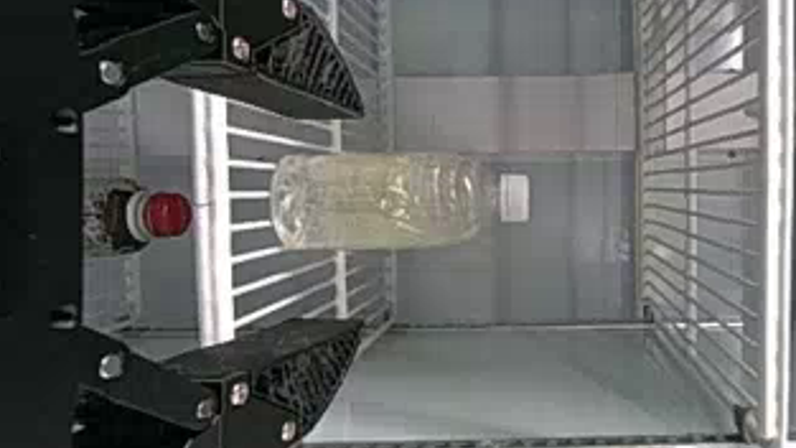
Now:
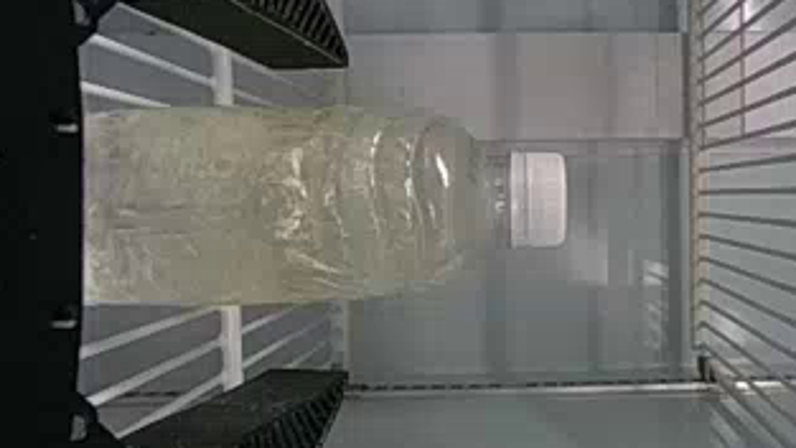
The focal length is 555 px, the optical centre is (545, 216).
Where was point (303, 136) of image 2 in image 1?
[403, 168]
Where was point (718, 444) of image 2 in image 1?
[645, 355]
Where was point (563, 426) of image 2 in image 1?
[545, 346]
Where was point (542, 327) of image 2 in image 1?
[535, 285]
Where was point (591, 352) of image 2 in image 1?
[570, 302]
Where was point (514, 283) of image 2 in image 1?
[515, 254]
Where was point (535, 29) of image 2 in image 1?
[529, 71]
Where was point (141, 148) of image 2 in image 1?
[331, 178]
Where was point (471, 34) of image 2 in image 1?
[483, 76]
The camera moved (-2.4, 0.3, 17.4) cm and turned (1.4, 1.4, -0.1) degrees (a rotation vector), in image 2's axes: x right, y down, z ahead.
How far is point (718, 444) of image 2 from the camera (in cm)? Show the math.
Match in image 1: (645, 355)
Lens distortion: small
Corrected for the turn = (645, 355) rotated by (-1.4, -1.4, 0.1) degrees = (631, 369)
Shift in x = 631 − 718 = -87 px
Pixels from centre = 631 − 545 = 86 px
Depth = (focal length × move right − pixels from centre × move ahead) / shift = (555 × (-2.4) − 86 × 17.4) / (-87) = (-1332 − 1496.4) / (-87) = -2828.4 / (-87) = 32.5 cm
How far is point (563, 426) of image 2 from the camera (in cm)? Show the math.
Match in image 1: (545, 346)
Lens distortion: small
Corrected for the turn = (545, 346) rotated by (-1.4, -1.4, 0.1) degrees = (531, 360)
Shift in y = 360 − 426 = -66 px
Pixels from centre = 360 − 216 = 144 px
Depth = (focal length × move down − pixels from centre × move ahead) / shift = (555 × 0.3 − 144 × 17.4) / (-66) = (166.5 − 2505.6) / (-66) = -2339.1 / (-66) = 35.4 cm
